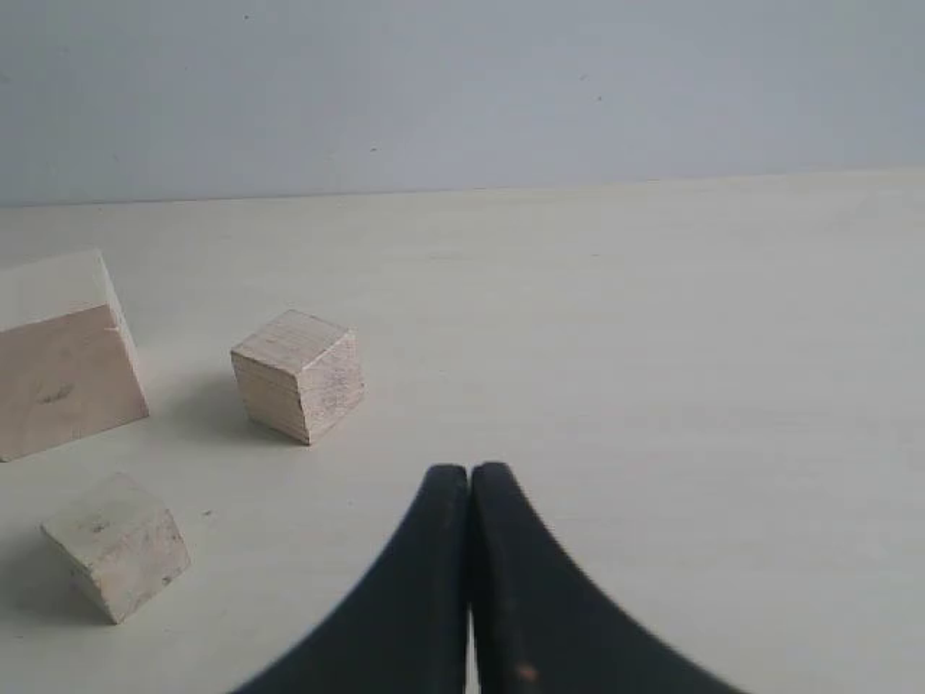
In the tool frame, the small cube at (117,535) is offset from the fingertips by 14.5 cm to the left, 11.9 cm down and 15.5 cm forward.
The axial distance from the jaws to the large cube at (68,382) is 26.5 cm.
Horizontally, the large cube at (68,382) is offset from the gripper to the left.
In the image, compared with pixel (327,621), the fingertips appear higher.
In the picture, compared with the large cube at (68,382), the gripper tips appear lower.
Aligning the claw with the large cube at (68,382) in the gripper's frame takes 21.7 cm to the left and 9.9 cm down.
